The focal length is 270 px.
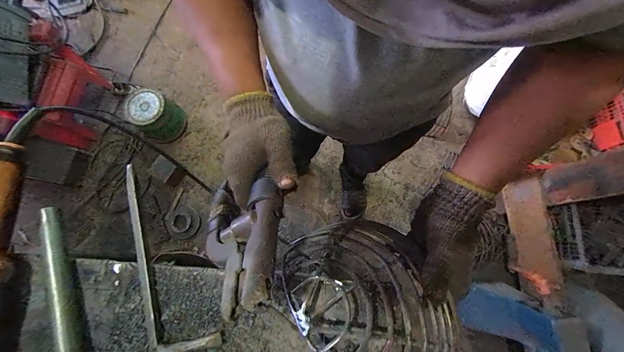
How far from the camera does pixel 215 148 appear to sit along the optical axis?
131.0 centimetres

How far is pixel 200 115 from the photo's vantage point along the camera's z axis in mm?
1333

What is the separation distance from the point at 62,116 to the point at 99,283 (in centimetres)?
118.8

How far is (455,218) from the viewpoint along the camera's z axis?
0.31m

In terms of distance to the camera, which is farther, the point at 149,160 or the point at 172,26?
the point at 172,26

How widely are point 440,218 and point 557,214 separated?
1022 millimetres

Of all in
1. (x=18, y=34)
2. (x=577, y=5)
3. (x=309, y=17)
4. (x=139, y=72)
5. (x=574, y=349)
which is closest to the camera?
(x=577, y=5)

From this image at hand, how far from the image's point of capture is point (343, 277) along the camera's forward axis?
0.31 meters

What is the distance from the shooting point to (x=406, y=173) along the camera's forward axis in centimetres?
127.5

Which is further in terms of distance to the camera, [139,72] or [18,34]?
[139,72]

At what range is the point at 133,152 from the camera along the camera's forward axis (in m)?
1.27

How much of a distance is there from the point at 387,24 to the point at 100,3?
1992mm

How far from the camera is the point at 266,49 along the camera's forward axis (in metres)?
0.34

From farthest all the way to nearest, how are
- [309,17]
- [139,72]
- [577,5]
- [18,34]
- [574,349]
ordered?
1. [139,72]
2. [18,34]
3. [574,349]
4. [309,17]
5. [577,5]

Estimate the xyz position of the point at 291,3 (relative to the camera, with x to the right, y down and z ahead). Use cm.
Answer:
(-2.0, -16.8, 26.8)

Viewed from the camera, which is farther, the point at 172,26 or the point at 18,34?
the point at 172,26

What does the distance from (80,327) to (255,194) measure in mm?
248

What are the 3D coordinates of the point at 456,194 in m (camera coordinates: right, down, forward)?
(0.169, 0.022, 0.320)

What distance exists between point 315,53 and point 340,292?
23.8 cm

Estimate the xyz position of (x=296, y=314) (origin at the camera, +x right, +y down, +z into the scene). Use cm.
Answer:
(-1.5, 13.7, 27.1)

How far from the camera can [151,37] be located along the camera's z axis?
1448mm

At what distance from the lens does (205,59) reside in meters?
1.40

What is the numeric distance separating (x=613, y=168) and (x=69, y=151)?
1.94 meters
